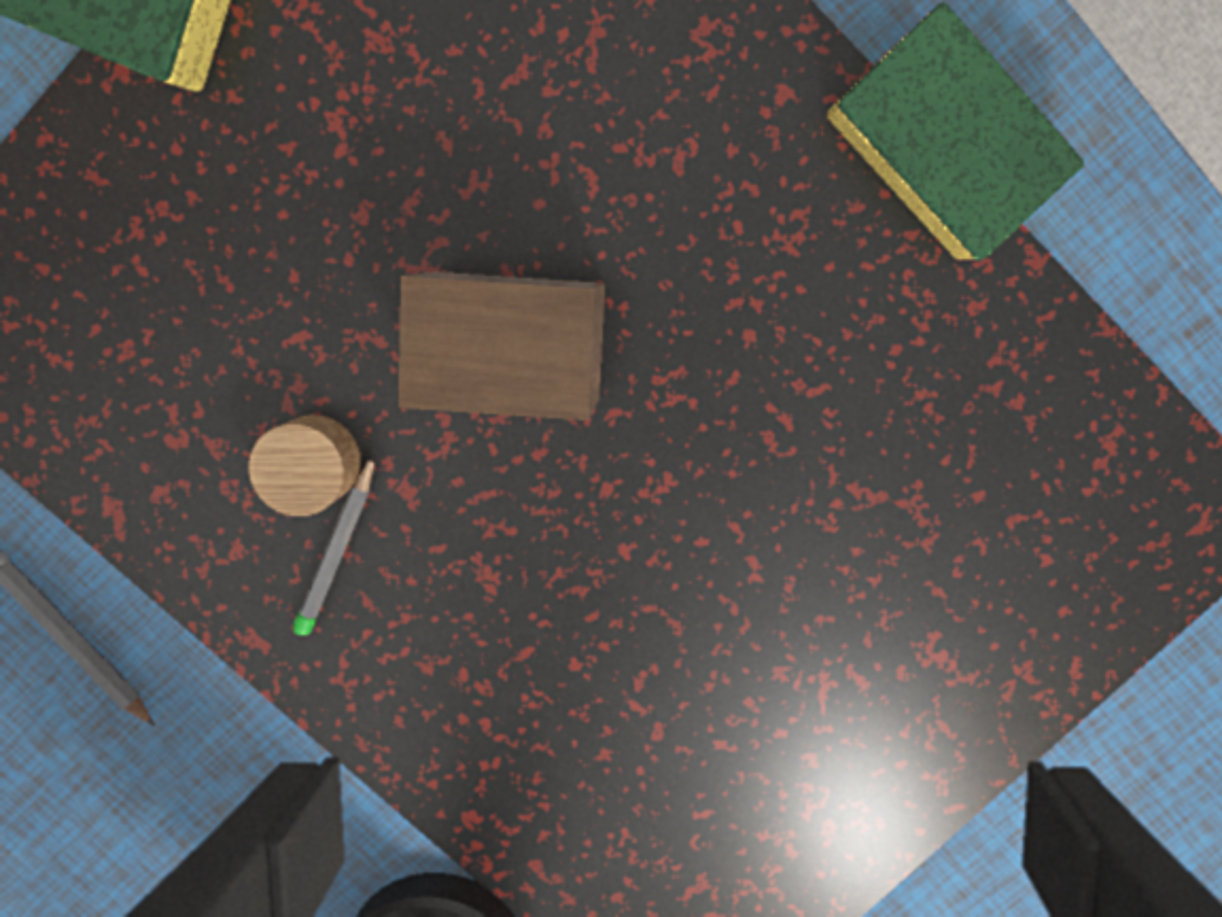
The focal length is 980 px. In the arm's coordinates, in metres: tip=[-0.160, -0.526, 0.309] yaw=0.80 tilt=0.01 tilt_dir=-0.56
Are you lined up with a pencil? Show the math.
Pencil: at (334, 550)
Going straight down, the gripper lands at: (682, 421)
Gap right in the picture ≈ -0.156 m
Gap up in the picture ≈ -0.059 m
Picture right, in the arm's axes = (cos(yaw), sin(yaw)) = (cos(0.80), sin(0.80)) = (0.697, 0.717)
Picture up, in the arm's axes = (-sin(yaw), cos(yaw)) = (-0.717, 0.697)
Move = gap right · picture right + gap up · picture up = -0.156 · (0.697, 0.717) + (-0.059) · (-0.717, 0.697) = (-0.066, -0.153) m
Goal = tip + move = (-0.160, -0.526) + (-0.066, -0.153) = (-0.226, -0.679) m
Length of the move = √((-0.066)² + (-0.153)²) = 0.167 m
Lined up (within 0.02 m)? 0.167 ≥ 0.02, so no
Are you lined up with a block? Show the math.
Block: at (499, 344)
Going straight down, the gripper lands at: (682, 421)
Gap right in the picture ≈ -0.070 m
Gap up in the picture ≈ 0.039 m
Picture right, in the arm's axes = (cos(yaw), sin(yaw)) = (cos(0.80), sin(0.80)) = (0.697, 0.717)
Picture up, in the arm's axes = (-sin(yaw), cos(yaw)) = (-0.717, 0.697)
Move = gap right · picture right + gap up · picture up = -0.070 · (0.697, 0.717) + 0.039 · (-0.717, 0.697) = (-0.077, -0.023) m
Goal = tip + move = (-0.160, -0.526) + (-0.077, -0.023) = (-0.237, -0.549) m
Length of the move = √((-0.077)² + (-0.023)²) = 0.080 m
Lined up (within 0.02 m)? 0.080 ≥ 0.02, so no
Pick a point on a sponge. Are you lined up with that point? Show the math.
Sponge: at (955, 136)
Going straight down, the gripper lands at: (682, 421)
Gap right in the picture ≈ 0.107 m
Gap up in the picture ≈ 0.119 m
Picture right, in the arm's axes = (cos(yaw), sin(yaw)) = (cos(0.80), sin(0.80)) = (0.697, 0.717)
Picture up, in the arm's axes = (-sin(yaw), cos(yaw)) = (-0.717, 0.697)
Move = gap right · picture right + gap up · picture up = 0.107 · (0.697, 0.717) + 0.119 · (-0.717, 0.697) = (-0.011, 0.160) m
Goal = tip + move = (-0.160, -0.526) + (-0.011, 0.160) = (-0.171, -0.366) m
Length of the move = √((-0.011)² + 0.160²) = 0.160 m
Lined up (within 0.02 m)? 0.160 ≥ 0.02, so no
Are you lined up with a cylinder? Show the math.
Cylinder: at (304, 465)
Going straight down, the gripper lands at: (682, 421)
Gap right in the picture ≈ -0.161 m
Gap up in the picture ≈ -0.016 m
Picture right, in the arm's axes = (cos(yaw), sin(yaw)) = (cos(0.80), sin(0.80)) = (0.697, 0.717)
Picture up, in the arm's axes = (-sin(yaw), cos(yaw)) = (-0.717, 0.697)
Move = gap right · picture right + gap up · picture up = -0.161 · (0.697, 0.717) + (-0.016) · (-0.717, 0.697) = (-0.101, -0.127) m
Goal = tip + move = (-0.160, -0.526) + (-0.101, -0.127) = (-0.261, -0.653) m
Length of the move = √((-0.101)² + (-0.127)²) = 0.162 m
Lined up (within 0.02 m)? 0.162 ≥ 0.02, so no
